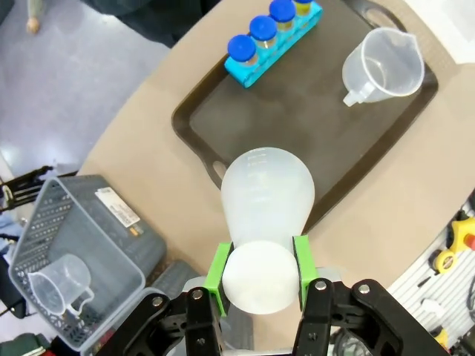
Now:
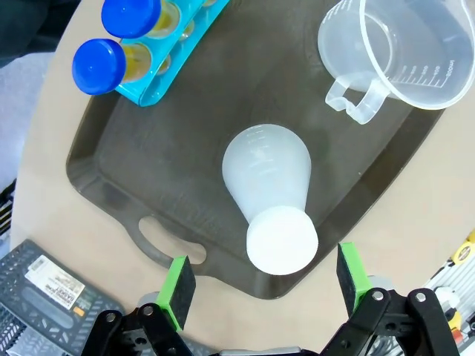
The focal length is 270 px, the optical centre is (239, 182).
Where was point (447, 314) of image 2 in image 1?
[435, 331]
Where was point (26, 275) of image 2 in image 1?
[95, 193]
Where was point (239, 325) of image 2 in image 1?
hidden
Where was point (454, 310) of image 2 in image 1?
[441, 327]
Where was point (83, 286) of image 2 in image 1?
[139, 219]
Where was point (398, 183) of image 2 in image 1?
[386, 168]
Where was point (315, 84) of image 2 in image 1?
[337, 95]
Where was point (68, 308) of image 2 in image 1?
[126, 226]
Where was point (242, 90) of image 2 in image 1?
[296, 91]
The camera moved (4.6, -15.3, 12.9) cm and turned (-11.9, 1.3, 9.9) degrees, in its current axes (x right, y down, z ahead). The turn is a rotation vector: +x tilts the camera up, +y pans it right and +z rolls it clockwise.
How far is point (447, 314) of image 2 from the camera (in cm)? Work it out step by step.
Same point in image 1: (435, 331)
Lens distortion: too large to triangulate
Depth by eye ~ 53.7 cm
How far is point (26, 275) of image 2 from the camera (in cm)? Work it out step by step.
Same point in image 1: (95, 193)
Lens distortion: too large to triangulate
Depth by eye ~ 27.2 cm
